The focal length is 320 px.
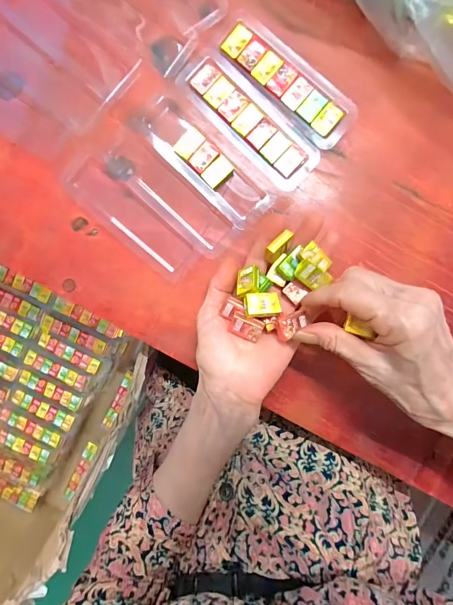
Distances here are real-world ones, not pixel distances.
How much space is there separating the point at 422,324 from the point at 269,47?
0.26 meters

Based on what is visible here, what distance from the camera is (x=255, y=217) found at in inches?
10.99

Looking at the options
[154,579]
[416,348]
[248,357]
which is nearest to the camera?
[416,348]

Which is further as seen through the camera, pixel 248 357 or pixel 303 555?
pixel 303 555

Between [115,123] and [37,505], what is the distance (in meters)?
0.72

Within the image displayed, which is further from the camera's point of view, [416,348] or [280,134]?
[280,134]

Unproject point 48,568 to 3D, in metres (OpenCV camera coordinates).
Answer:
(-0.207, 0.310, 0.375)

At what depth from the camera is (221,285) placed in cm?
26.1

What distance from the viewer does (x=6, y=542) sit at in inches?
23.70

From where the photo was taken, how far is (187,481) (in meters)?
0.26

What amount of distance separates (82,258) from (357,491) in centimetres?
34.3

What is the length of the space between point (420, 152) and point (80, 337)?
0.56m

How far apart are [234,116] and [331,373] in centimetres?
24.3

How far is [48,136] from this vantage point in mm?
294

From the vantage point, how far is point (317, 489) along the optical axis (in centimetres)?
31.0

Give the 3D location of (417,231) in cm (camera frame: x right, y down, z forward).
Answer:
(17.6, -6.6, 29.6)

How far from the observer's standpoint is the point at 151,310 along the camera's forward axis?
0.29m

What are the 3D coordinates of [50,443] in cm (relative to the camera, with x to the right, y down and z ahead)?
(-32.0, 25.7, 58.5)

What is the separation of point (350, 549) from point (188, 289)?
27.2cm

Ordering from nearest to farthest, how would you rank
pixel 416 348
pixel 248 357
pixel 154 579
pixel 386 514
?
pixel 416 348
pixel 248 357
pixel 154 579
pixel 386 514

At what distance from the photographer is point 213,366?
0.24 metres

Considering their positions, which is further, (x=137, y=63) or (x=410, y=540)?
(x=410, y=540)

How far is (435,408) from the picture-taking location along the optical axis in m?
0.19
